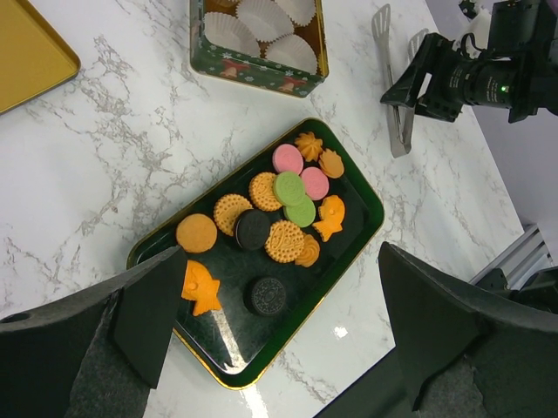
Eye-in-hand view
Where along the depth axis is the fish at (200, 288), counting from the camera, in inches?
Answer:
It's about 13.4 inches away.
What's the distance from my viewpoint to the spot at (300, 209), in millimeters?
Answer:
The depth is 427 millimeters.
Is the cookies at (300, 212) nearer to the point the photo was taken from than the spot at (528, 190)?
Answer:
yep
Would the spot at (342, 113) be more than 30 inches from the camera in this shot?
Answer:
nope
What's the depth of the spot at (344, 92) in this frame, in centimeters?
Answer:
Roughly 53.3 centimeters.
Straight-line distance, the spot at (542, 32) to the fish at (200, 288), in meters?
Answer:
Somewhere around 0.450 meters.
